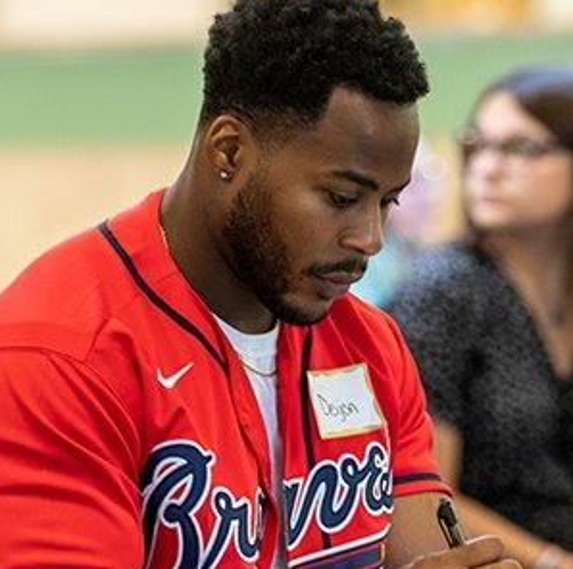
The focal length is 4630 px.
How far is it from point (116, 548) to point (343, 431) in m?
0.47

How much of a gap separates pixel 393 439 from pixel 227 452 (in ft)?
1.42

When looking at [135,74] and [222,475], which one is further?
[135,74]

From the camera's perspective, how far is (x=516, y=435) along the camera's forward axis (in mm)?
5580

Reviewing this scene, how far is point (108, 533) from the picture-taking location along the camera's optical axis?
3286 millimetres

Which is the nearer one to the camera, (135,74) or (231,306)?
(231,306)

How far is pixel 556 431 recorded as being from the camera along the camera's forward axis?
570 centimetres

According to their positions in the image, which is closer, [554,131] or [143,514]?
[143,514]

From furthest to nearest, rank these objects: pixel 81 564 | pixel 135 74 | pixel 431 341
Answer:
pixel 135 74 > pixel 431 341 > pixel 81 564

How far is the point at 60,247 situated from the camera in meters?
3.56

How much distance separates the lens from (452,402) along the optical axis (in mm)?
5541

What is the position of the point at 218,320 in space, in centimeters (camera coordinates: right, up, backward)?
(-5, -3, -364)

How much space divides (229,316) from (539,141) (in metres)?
2.21

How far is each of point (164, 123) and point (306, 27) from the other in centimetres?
813

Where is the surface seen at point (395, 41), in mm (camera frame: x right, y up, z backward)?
(83, 186, -3543)

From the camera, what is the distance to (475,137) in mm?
5878

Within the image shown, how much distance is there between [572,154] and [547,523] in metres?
0.50

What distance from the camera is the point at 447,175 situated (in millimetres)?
11212

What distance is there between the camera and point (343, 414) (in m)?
3.74

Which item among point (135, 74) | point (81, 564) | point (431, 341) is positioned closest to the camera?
point (81, 564)

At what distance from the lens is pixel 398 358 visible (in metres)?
3.98

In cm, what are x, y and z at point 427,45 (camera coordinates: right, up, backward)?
(35, 59, -1144)

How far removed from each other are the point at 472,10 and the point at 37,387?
13653 mm
